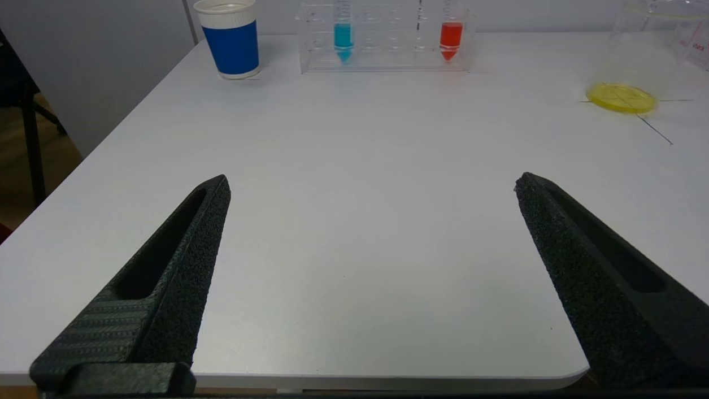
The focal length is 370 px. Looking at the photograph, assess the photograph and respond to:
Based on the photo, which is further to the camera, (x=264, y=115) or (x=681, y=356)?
(x=264, y=115)

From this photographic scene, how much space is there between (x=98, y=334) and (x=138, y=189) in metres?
0.312

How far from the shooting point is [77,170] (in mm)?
356

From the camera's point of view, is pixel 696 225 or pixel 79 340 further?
pixel 696 225

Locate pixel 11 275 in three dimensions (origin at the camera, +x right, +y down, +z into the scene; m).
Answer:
(-0.254, 0.056, 0.264)

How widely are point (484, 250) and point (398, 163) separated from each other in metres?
0.122

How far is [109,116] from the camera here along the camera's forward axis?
87.5cm

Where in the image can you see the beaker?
(657, 46)

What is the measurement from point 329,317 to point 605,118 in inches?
15.24

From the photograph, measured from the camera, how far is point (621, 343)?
0.075 metres

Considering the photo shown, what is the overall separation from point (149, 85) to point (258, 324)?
76.7cm

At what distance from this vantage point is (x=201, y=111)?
1.440 ft

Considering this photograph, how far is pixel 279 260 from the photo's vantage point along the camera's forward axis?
26.9 cm

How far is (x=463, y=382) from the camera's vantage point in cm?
20.9

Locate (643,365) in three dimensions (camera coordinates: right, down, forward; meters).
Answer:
(0.054, 0.031, 0.069)

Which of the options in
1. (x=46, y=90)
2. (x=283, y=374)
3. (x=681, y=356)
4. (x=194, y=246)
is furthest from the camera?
(x=46, y=90)

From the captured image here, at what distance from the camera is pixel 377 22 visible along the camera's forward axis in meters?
0.599

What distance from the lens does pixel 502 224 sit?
0.293m
